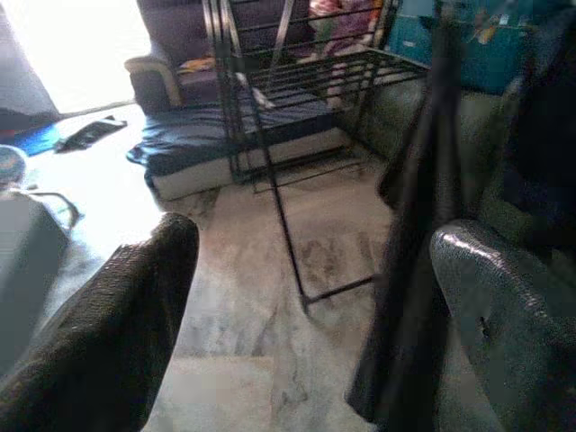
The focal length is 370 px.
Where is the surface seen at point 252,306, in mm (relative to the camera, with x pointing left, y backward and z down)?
(108, -1085, 271)

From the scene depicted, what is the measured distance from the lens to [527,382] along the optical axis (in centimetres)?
6.4

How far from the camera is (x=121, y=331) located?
0.198ft

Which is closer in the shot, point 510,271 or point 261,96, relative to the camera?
point 510,271

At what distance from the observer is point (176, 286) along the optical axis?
0.273ft

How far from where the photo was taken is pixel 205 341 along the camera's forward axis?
3.286 ft

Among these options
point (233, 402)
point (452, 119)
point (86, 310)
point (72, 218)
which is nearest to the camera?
point (86, 310)

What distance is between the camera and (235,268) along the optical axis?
121.8cm

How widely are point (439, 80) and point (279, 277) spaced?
0.883m

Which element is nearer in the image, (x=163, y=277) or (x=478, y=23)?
(x=163, y=277)

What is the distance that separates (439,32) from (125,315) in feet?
1.326

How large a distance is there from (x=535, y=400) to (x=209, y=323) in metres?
1.059

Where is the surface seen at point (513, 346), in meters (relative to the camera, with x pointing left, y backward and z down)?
(-0.042, -0.067, 0.025)

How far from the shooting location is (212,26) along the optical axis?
3.424 feet

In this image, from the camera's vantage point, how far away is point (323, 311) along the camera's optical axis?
1.042 metres

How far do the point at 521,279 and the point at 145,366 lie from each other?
0.072 metres

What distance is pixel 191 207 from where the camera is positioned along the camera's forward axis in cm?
153.5

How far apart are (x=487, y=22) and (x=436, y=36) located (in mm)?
806

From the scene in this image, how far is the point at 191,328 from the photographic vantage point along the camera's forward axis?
1039 millimetres

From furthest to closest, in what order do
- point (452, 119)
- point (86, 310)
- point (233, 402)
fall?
point (233, 402), point (452, 119), point (86, 310)

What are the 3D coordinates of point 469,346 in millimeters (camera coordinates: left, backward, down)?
(-42, -83, 30)

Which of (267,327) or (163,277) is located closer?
(163,277)

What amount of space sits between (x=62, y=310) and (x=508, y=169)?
69.2cm
